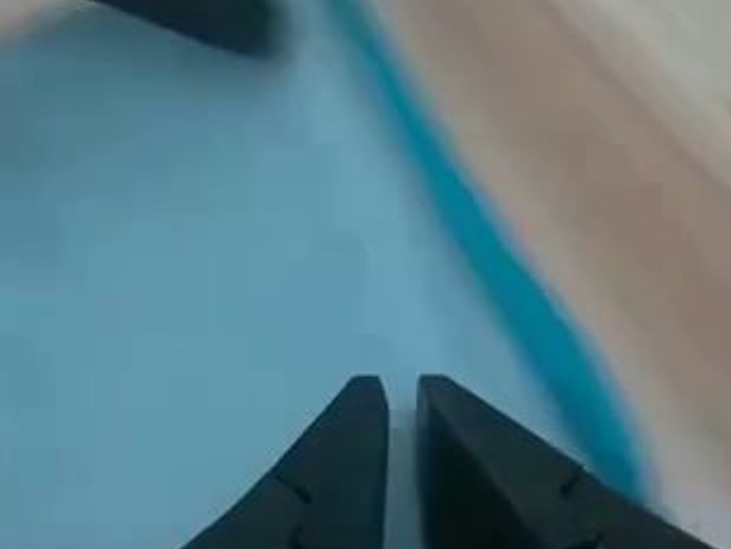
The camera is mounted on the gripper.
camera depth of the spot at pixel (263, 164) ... 0.176 m.
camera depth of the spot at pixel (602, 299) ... 0.144 m.
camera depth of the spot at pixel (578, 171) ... 0.162 m.
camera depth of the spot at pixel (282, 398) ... 0.140 m.
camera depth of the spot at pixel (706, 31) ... 0.181 m.
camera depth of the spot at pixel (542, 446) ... 0.082 m.
